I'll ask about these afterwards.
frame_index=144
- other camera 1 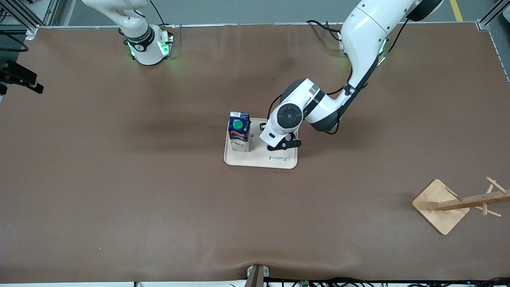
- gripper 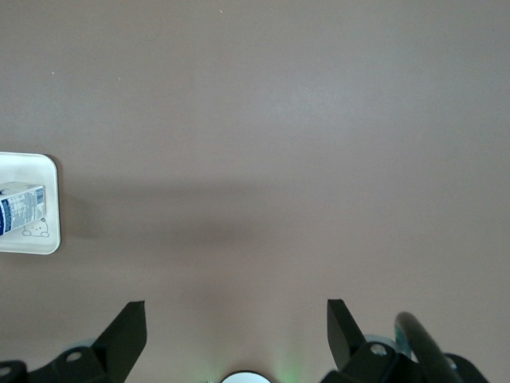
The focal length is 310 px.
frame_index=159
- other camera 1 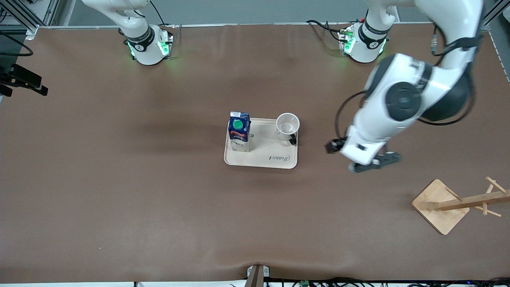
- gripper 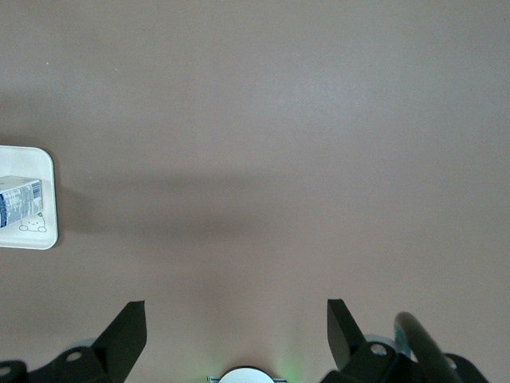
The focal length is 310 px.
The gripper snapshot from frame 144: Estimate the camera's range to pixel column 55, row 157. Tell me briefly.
It's about 64.2 centimetres away.
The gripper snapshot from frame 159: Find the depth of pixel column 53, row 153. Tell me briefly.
About 62.8 centimetres from the camera.
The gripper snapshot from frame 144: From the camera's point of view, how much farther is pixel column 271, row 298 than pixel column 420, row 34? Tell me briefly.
It's 10.9 centimetres deeper.
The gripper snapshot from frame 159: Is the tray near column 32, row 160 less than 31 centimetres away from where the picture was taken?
no
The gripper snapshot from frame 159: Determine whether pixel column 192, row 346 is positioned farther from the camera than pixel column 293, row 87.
yes
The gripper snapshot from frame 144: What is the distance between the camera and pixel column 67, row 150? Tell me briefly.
Close to 63.9 centimetres.
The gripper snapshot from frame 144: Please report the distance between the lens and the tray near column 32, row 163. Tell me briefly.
Around 64.0 centimetres.
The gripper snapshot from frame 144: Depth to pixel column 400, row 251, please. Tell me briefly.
That's 64.9 centimetres.
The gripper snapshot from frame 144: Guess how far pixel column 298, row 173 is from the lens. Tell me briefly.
About 62.8 centimetres from the camera.
